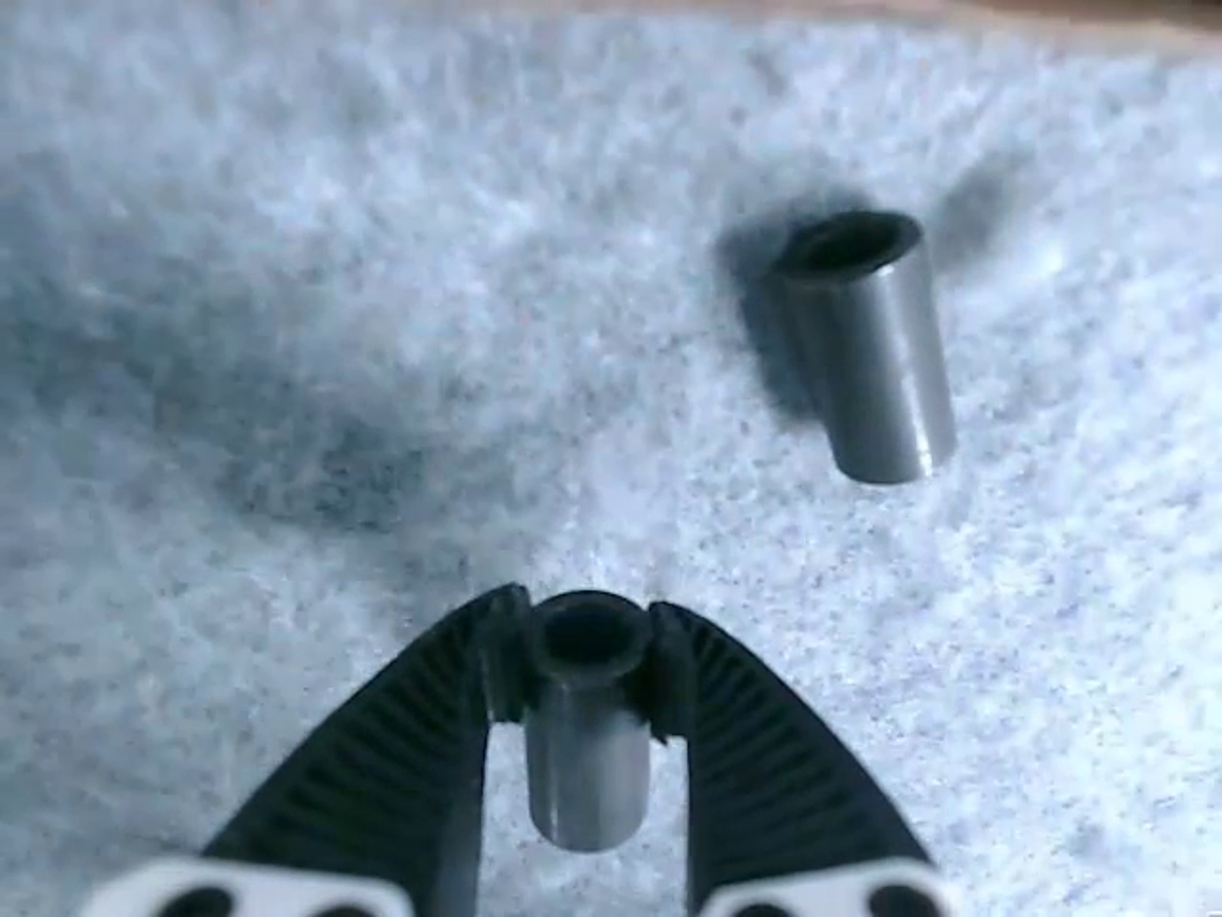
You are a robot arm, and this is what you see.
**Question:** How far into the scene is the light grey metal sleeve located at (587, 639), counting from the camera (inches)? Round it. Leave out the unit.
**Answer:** 5

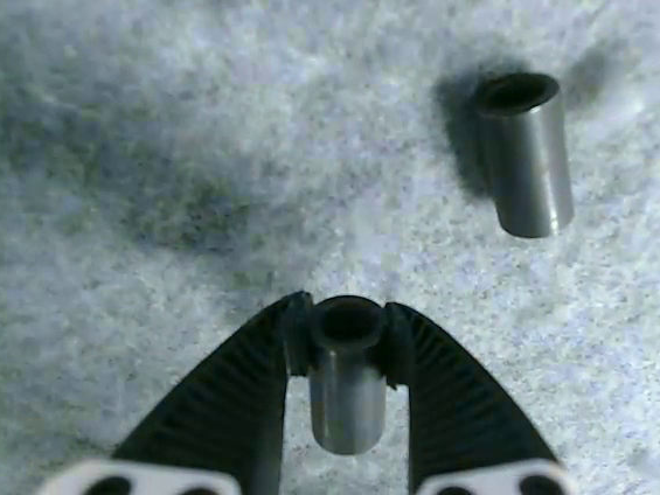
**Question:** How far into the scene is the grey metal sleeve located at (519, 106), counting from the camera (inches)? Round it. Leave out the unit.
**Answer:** 4

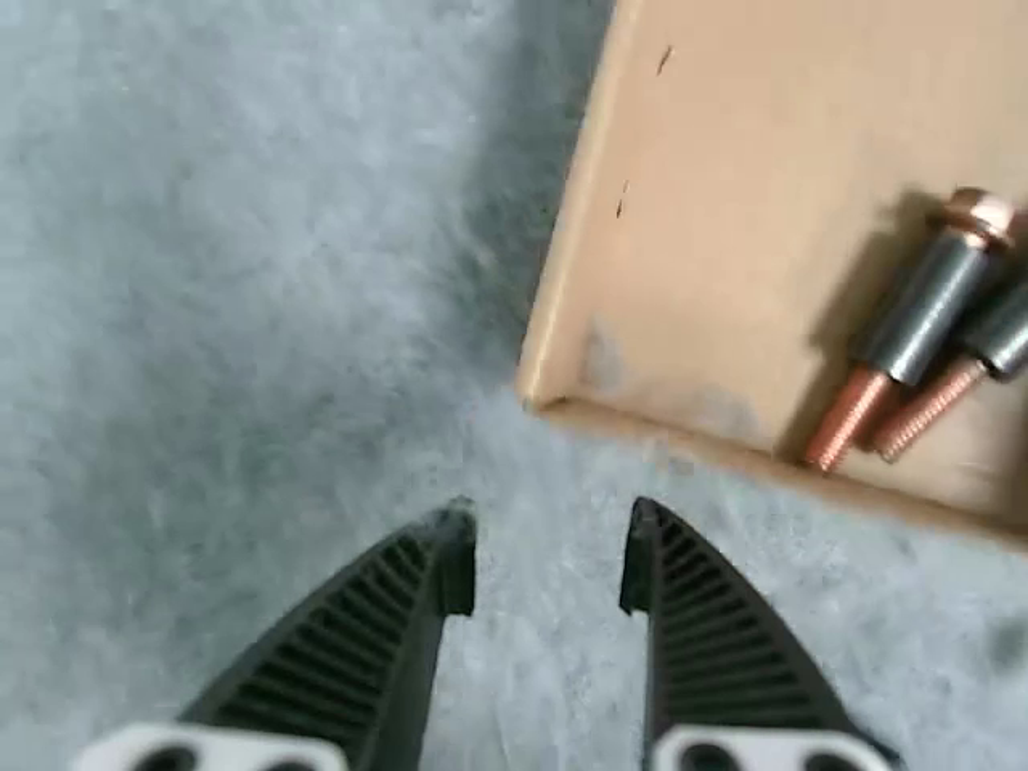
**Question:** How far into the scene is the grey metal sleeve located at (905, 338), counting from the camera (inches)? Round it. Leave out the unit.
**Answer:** 7

